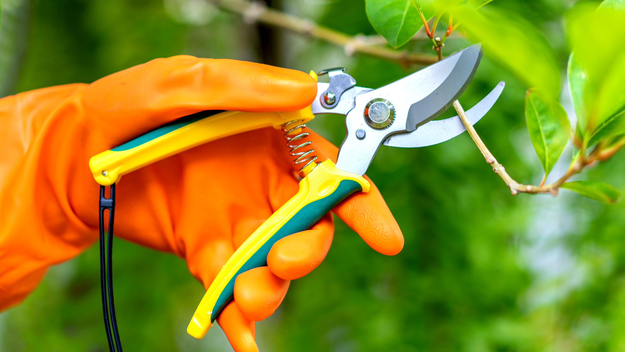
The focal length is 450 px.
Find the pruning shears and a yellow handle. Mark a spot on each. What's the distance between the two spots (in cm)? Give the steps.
Pruning shears: pixel (324, 178), depth ≈ 21.5 cm
Yellow handle: pixel (184, 140), depth ≈ 21.6 cm
Gap in the image plane ≈ 6.9 cm
Depth gap = 21.6 − 21.5 = 0.1 cm
Distance = √(gap in the image plane² + depth gap²) = √(6.9² + 0.1²) = 6.9 cm
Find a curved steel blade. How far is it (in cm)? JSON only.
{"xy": [406, 105], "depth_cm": 21.4}
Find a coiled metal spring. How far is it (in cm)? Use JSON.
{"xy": [294, 136], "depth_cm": 22.8}
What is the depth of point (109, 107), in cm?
21.5
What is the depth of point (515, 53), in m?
0.154
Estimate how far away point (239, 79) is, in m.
0.200
